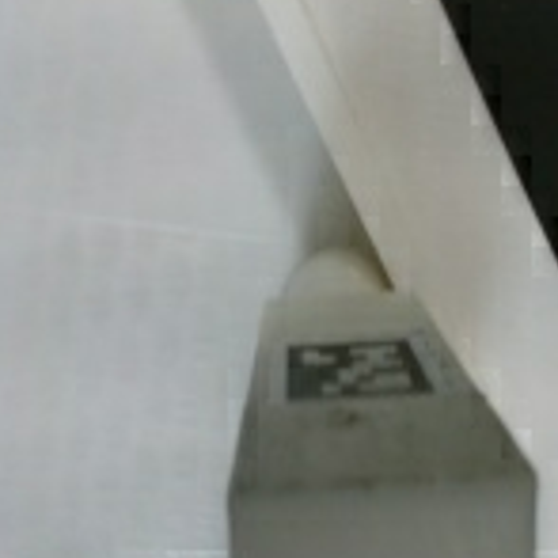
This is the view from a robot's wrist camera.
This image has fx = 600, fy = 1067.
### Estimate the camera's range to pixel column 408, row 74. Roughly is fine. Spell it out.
one hundred eighteen millimetres

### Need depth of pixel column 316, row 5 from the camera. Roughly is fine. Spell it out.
one hundred eighteen millimetres

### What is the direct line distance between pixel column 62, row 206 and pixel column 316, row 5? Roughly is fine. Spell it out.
seventy-three millimetres

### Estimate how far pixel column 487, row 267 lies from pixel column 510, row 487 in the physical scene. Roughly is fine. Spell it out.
sixty-six millimetres

